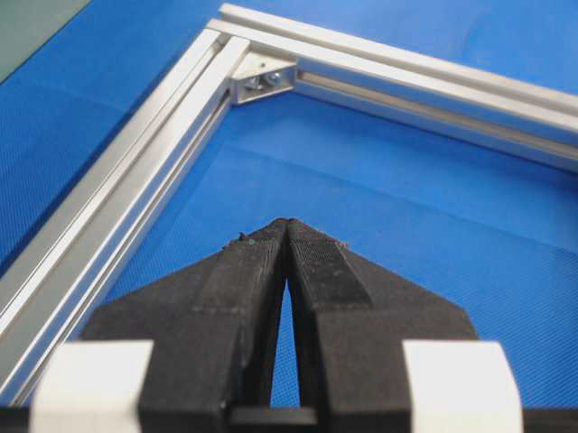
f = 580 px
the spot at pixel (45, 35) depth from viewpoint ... 37 cm
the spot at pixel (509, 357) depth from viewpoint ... 24 cm
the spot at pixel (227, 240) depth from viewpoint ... 27 cm
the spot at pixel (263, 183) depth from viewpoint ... 30 cm
